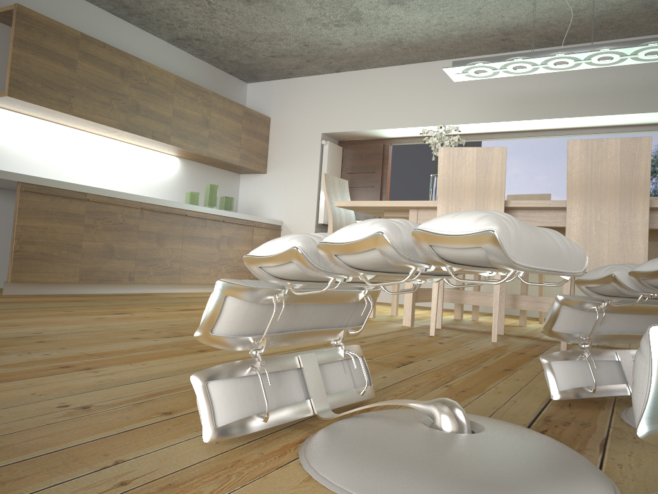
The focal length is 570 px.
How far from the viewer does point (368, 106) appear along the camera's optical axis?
6.04m

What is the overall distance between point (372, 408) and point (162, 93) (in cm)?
443

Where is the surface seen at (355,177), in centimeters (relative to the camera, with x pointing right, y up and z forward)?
(30, 60, 646)

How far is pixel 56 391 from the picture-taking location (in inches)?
52.7

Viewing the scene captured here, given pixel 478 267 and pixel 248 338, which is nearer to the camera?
pixel 478 267

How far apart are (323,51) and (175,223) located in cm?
225

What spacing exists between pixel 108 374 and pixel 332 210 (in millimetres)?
2741

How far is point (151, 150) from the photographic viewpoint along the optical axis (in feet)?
18.3

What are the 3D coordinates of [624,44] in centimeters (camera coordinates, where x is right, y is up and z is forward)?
(179, 112, 345)

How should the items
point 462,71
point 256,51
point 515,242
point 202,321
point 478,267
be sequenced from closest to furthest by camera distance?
point 515,242, point 478,267, point 202,321, point 462,71, point 256,51

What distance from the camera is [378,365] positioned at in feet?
6.59

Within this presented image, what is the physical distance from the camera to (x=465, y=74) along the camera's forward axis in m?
3.98

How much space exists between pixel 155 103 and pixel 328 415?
14.6ft

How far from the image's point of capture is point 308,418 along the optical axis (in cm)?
125

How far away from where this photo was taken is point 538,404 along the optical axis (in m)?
1.55

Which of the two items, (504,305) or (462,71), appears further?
(462,71)

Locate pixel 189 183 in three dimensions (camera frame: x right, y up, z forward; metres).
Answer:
(-1.48, 0.49, 6.03)

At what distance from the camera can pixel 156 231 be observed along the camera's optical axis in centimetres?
480

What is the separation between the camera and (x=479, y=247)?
2.51 feet

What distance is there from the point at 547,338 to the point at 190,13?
3.91 metres

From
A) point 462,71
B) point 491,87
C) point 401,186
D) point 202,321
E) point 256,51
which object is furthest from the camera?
point 401,186

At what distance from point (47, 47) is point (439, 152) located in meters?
3.01

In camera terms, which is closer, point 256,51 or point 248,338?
point 248,338
